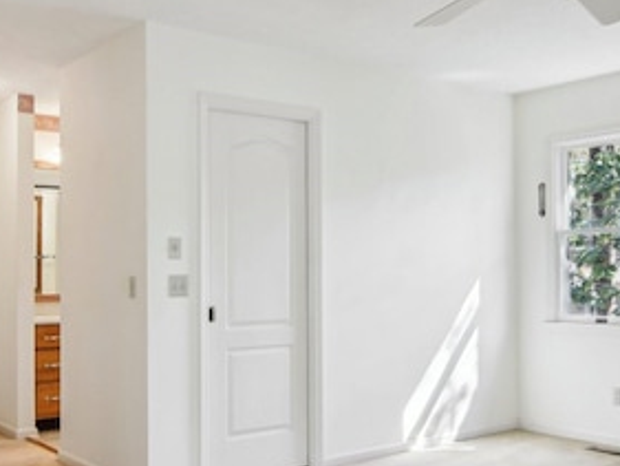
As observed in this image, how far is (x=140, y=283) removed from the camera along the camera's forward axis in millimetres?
4343

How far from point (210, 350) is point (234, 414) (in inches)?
16.5

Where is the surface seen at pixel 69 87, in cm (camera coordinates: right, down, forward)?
(-152, -92, 516)

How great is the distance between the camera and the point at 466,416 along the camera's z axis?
571 cm

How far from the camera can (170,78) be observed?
174 inches

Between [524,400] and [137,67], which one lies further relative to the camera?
[524,400]

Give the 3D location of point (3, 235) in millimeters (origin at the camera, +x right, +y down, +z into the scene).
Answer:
(-2346, 18, 6264)

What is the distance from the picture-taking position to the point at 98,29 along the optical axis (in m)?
4.46

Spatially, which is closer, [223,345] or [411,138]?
[223,345]

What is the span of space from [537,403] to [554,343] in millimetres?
473

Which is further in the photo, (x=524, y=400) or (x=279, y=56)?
(x=524, y=400)

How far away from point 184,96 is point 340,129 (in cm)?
110

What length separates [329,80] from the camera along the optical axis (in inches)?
200

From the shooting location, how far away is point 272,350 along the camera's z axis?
15.7 feet

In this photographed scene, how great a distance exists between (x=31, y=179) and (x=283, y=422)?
2708mm

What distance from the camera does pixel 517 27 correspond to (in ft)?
14.4

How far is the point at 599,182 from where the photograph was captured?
5.69 m

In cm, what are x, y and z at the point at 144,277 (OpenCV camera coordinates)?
(-87, 23, 431)

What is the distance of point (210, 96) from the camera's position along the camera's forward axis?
4.54 meters

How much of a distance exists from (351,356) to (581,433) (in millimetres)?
1826

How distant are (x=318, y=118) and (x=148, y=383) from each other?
6.18ft
